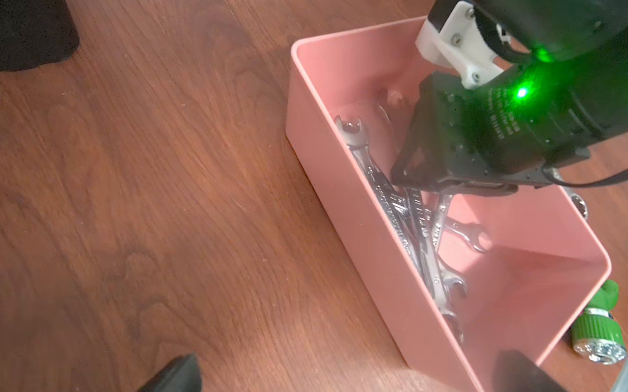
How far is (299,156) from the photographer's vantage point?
265 millimetres

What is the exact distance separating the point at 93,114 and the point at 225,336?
0.568 ft

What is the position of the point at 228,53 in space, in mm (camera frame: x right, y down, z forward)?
(-75, -120, 288)

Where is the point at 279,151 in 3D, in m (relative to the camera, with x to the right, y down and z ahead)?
(-0.027, -0.035, 0.268)

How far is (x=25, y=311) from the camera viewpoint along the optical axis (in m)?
0.198

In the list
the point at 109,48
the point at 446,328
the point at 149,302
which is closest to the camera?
the point at 446,328

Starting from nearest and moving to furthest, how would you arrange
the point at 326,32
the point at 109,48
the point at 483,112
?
the point at 483,112, the point at 109,48, the point at 326,32

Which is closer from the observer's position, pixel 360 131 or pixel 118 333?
pixel 118 333

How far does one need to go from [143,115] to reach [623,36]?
11.38 inches

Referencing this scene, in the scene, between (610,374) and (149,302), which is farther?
(610,374)

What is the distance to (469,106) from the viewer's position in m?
0.194

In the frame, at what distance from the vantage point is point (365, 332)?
23.7cm

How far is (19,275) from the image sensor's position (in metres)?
0.203

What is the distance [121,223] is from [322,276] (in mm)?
138

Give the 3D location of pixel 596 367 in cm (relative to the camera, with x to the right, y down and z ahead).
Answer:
(26.8, 15.2, 27.5)

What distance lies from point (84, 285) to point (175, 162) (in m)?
0.089

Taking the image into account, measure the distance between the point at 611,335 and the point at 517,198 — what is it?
5.48 inches

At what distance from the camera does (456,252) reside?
0.275 meters

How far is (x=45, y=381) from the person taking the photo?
19.0cm

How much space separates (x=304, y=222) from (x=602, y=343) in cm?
27.4

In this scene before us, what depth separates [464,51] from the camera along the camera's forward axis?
0.210 m

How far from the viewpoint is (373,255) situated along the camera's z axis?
212 millimetres

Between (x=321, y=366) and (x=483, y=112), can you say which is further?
(x=321, y=366)
